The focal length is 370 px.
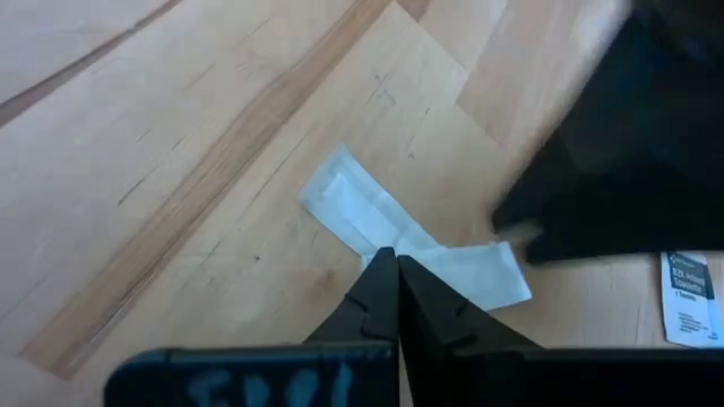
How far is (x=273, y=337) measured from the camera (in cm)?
12.2

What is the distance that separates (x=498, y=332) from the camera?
0.063 meters

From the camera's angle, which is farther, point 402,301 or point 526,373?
point 402,301

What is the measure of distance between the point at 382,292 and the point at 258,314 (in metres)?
0.061

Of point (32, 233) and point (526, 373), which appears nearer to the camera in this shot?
point (526, 373)

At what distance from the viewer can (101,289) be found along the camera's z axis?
10.7 centimetres

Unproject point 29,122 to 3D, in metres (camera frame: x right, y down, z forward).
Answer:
(-0.100, -0.025, 0.108)

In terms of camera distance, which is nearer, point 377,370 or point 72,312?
point 377,370

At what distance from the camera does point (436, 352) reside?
0.066 metres

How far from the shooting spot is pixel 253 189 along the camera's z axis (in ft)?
0.434

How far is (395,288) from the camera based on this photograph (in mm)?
82

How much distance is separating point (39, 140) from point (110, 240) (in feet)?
0.118

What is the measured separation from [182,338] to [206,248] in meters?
0.029

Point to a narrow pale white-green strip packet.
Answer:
(373, 215)

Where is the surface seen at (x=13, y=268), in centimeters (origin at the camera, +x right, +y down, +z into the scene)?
(-9.7, 1.7, 10.0)

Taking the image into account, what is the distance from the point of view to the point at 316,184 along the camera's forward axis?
142mm

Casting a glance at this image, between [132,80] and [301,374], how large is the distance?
12.7 cm

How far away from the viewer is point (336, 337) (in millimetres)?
61
